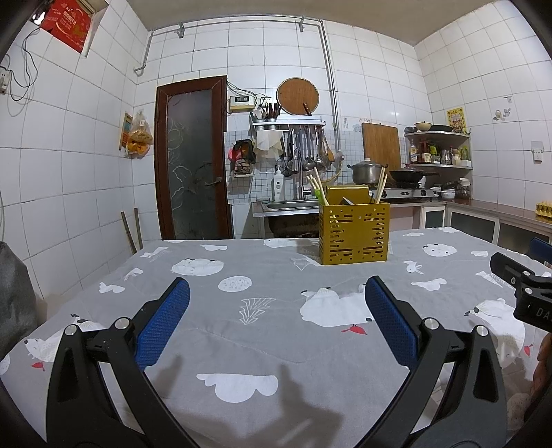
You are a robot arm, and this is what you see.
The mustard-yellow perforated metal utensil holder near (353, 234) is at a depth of 0.42 m.
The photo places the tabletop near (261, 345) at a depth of 0.21 m.
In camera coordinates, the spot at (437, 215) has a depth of 1.32 m.
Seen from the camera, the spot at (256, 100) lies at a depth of 1.53 m.
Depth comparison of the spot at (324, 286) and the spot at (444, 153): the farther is the spot at (444, 153).
